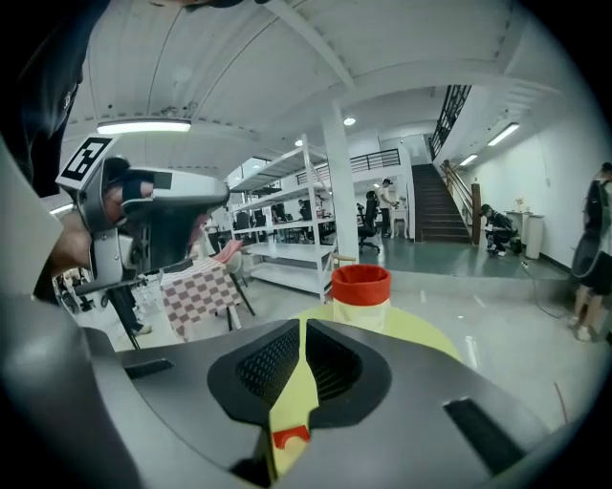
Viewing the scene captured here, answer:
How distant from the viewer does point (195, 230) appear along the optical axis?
14.4cm

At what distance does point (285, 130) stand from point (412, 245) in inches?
122.76

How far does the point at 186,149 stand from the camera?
2.01m

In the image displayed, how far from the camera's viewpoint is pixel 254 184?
2.48 meters

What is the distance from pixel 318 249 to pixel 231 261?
1042 millimetres

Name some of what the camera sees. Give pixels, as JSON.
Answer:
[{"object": "red arch-shaped block", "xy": [289, 434]}]

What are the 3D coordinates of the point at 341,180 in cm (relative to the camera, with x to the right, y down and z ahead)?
(48.6, -85.5, 169.0)

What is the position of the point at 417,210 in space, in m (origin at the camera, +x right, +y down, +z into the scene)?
(2.468, -0.804, 2.597)

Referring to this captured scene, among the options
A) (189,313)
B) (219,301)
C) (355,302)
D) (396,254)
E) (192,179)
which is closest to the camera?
(192,179)

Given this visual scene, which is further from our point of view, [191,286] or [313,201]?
[313,201]

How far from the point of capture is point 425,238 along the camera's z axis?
262.5 centimetres

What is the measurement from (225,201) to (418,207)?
11.980 feet

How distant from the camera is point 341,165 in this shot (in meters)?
1.64

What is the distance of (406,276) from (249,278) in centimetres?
271.5

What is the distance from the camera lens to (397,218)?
326.1 cm

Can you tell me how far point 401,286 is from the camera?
1596mm

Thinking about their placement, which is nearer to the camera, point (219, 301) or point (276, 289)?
point (219, 301)

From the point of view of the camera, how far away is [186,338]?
95.4 centimetres
